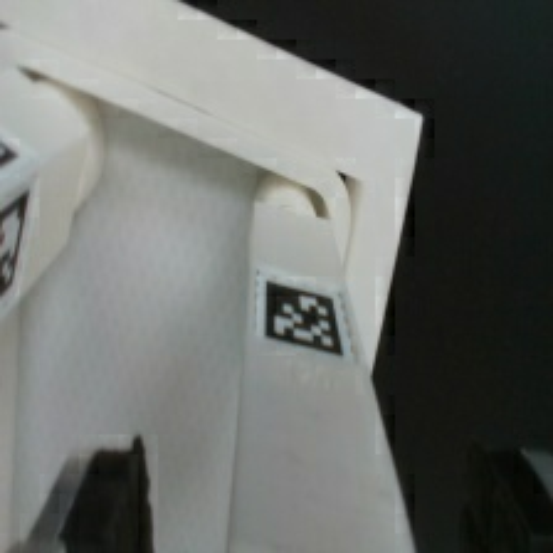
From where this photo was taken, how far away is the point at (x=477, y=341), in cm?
21.8 cm
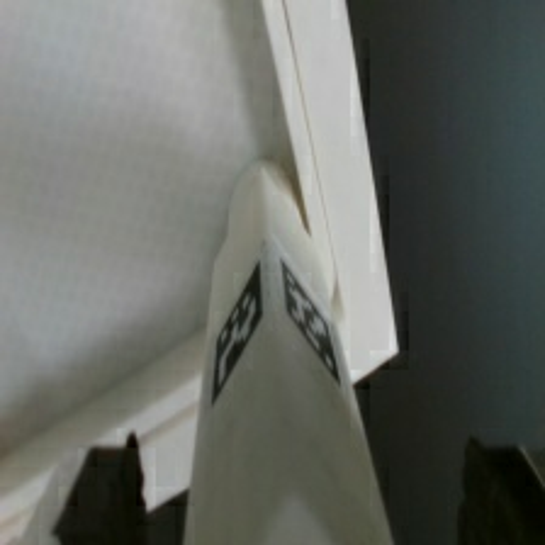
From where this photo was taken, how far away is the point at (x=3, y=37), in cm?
15.6 cm
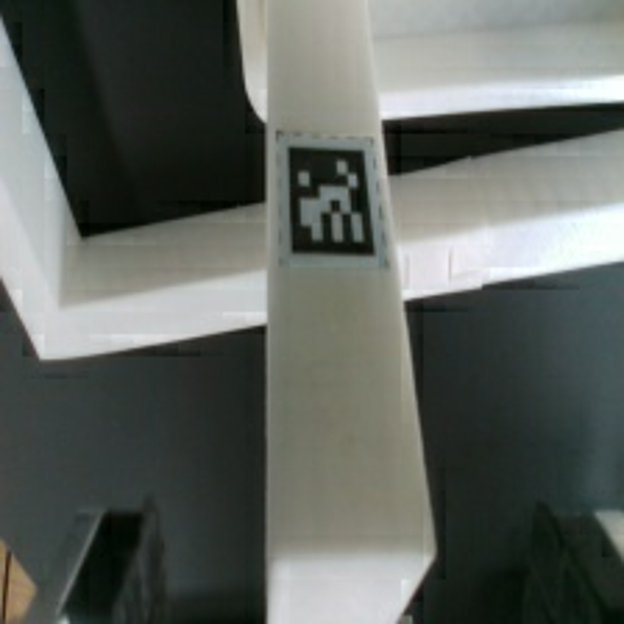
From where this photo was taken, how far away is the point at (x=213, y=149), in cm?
21.1 cm
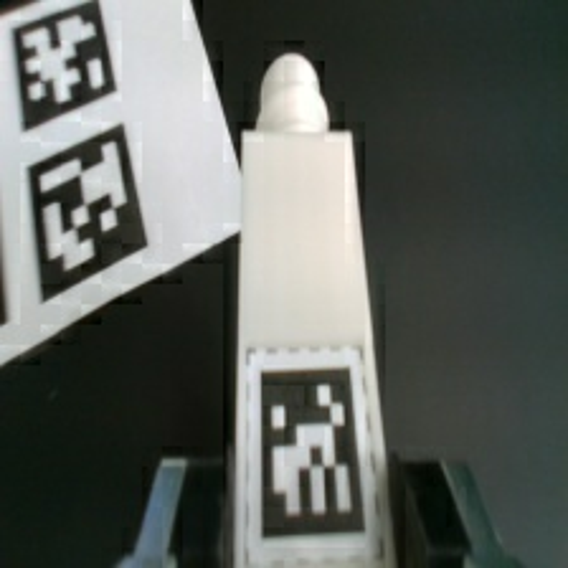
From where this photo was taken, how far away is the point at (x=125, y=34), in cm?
23.7 cm
